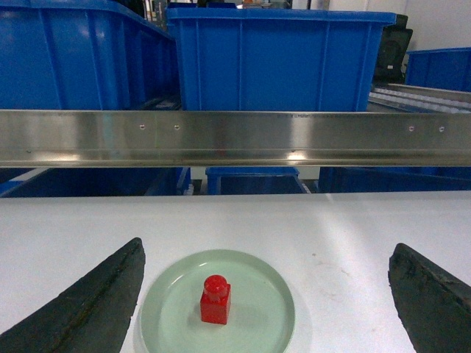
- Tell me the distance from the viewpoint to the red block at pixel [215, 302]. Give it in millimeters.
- Approximately 327 millimeters.
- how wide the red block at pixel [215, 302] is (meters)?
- That'd be about 0.032 meters.
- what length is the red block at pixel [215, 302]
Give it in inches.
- Approximately 2.3 inches.
